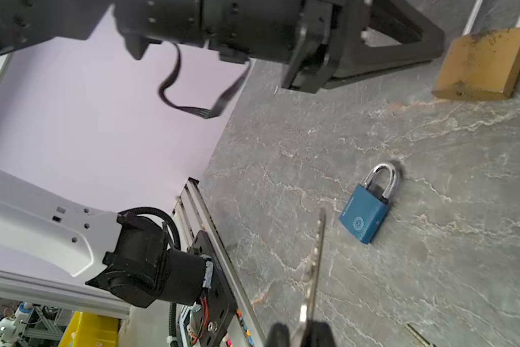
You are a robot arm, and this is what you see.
If every pixel's y were replaced by height minus y, which side would the small blue padlock located at (x=367, y=207) land on, left or right? -> Right.
To put the small blue padlock located at (x=367, y=207) on the opposite side of the brass padlock located at (x=484, y=57) in the camera's view, should it be moved right or left? -> Right.
